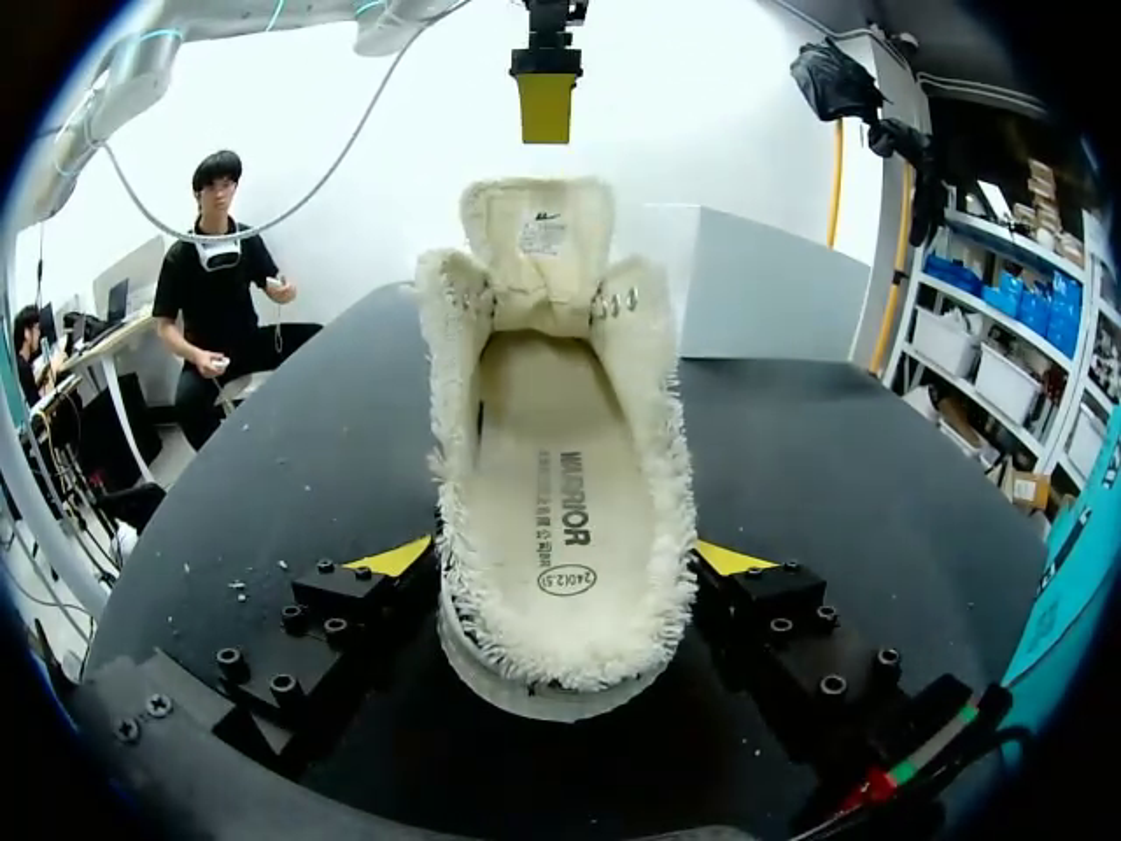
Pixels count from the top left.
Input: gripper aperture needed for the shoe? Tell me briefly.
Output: I'd put it at 2.9 inches.
